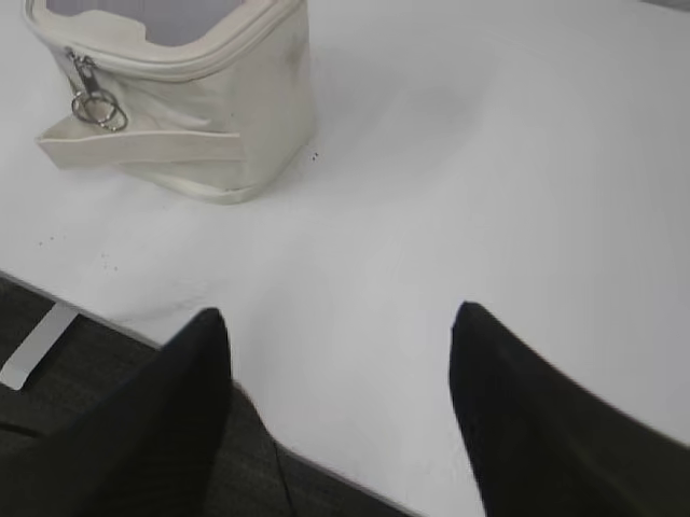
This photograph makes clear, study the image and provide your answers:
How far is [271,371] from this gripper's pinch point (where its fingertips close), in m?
0.235

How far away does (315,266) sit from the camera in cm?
38.7

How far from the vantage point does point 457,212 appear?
0.413 m

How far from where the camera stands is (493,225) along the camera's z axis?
405mm

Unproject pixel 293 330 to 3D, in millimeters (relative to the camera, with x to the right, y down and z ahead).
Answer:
(-36, 62, 359)

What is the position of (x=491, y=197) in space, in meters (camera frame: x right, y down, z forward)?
(0.114, -0.033, 0.421)

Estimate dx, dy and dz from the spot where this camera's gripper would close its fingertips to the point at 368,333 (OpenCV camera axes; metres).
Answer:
(0.015, 0.038, 0.236)

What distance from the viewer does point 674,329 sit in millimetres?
356

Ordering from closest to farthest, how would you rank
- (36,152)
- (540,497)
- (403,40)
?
1. (540,497)
2. (36,152)
3. (403,40)

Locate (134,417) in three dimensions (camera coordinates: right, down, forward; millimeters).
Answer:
(-31, 26, 77)

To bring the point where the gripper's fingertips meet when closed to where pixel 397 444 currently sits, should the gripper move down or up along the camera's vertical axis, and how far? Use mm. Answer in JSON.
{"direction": "down", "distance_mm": 97}

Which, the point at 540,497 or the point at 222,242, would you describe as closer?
the point at 540,497

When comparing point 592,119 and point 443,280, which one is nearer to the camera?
point 443,280

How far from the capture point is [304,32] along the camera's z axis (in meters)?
0.372

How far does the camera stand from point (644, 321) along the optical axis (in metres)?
0.360

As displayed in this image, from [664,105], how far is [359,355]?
362mm

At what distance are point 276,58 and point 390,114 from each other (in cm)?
15.0

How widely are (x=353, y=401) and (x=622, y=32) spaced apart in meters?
0.460

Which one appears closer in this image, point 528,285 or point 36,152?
point 528,285

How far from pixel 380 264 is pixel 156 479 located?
12.42 inches

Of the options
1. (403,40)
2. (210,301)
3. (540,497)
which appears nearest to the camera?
(540,497)

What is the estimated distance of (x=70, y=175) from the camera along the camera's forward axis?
44.0cm

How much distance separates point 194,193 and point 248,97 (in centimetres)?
10.5

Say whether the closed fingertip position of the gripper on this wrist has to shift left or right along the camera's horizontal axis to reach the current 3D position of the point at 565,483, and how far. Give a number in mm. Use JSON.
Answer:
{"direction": "right", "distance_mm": 28}

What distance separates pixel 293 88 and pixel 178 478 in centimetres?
34.1

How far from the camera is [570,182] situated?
42.8cm

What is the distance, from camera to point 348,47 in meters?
0.530
